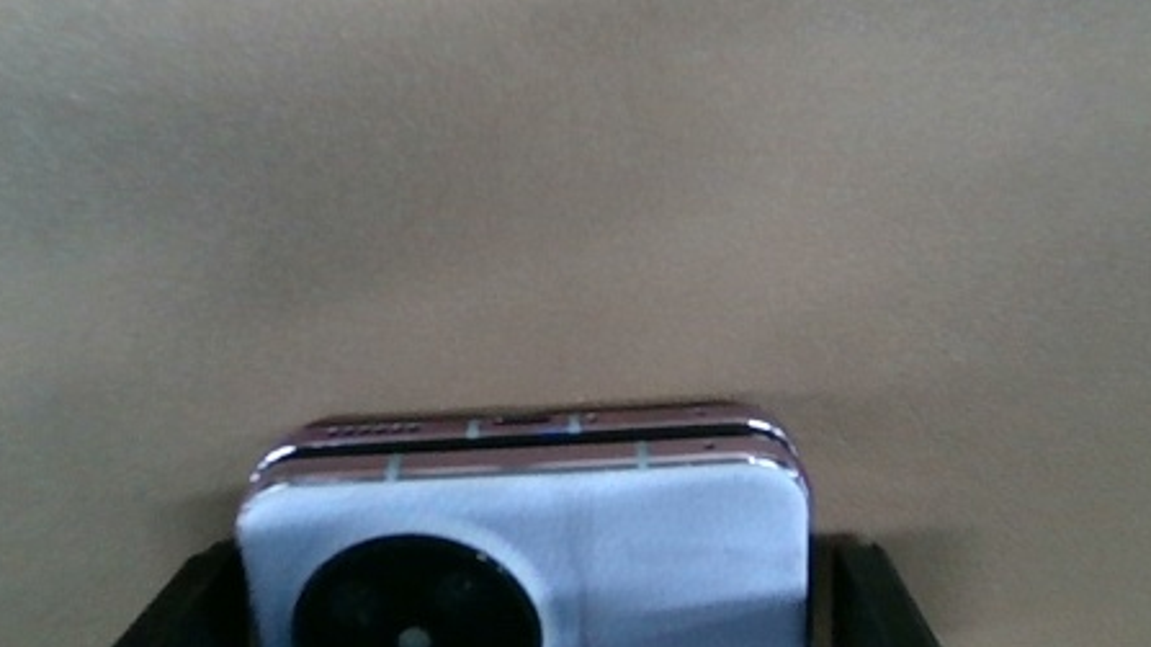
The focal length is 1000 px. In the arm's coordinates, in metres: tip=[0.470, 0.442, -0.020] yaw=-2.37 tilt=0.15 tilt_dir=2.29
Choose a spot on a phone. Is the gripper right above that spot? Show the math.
Phone: at (524, 612)
Where the gripper would land: (540, 565)
Error right in the picture: about 0.001 m
Error up in the picture: about 0.013 m, ignoring height (the point only appears below the landing spot because of the viewpoint)
Picture right, in the arm's axes = (cos(yaw), sin(yaw)) = (cos(-2.37), sin(-2.37)) = (-0.717, -0.697)
Picture up, in the arm's axes = (-sin(yaw), cos(yaw)) = (0.697, -0.717)
Move = error right * picture right + error up * picture up = 0.001 * (-0.717, -0.697) + 0.013 * (0.697, -0.717) = (0.008, -0.010) m
Goal = tip + move = (0.470, 0.442) + (0.008, -0.010) = (0.478, 0.432) m
Length of the move = sqrt(0.008^2 + (-0.010)^2) = 0.013 m
Lined up (within 0.02 m)? 0.013 < 0.02, so yes
